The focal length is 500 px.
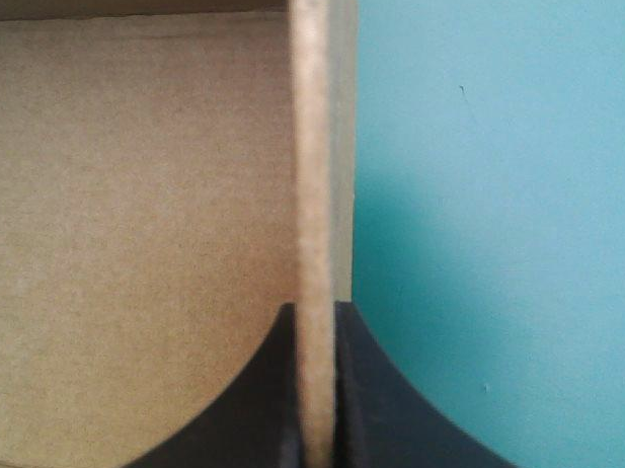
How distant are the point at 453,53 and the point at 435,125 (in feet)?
0.147

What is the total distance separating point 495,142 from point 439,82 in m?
0.049

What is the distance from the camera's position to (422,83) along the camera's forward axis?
0.978 ft

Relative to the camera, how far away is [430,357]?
28.4 centimetres

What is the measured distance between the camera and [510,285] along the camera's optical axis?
27.6 centimetres

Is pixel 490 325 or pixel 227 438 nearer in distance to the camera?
pixel 227 438

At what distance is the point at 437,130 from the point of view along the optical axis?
29.4 cm

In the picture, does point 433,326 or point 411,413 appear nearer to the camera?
point 411,413

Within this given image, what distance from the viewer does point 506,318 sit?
275mm

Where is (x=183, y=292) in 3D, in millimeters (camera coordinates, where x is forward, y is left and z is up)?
(169, 43, -19)

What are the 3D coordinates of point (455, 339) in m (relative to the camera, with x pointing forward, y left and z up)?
(0.281, -0.079, -0.058)

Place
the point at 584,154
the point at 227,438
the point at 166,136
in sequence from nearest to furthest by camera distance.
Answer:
1. the point at 227,438
2. the point at 166,136
3. the point at 584,154

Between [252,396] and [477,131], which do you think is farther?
[477,131]

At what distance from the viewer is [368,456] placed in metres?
0.064

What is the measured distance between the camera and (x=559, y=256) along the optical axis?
0.889ft

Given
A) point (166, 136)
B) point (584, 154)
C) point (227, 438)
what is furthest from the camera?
point (584, 154)

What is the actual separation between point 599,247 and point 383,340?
0.125m

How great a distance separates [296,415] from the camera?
7.5 centimetres

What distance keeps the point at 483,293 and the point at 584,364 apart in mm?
59

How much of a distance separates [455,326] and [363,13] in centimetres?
19.9

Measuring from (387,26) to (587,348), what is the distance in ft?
0.705

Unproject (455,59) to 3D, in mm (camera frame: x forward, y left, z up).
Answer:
(294, -85, 104)

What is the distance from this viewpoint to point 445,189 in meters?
0.289
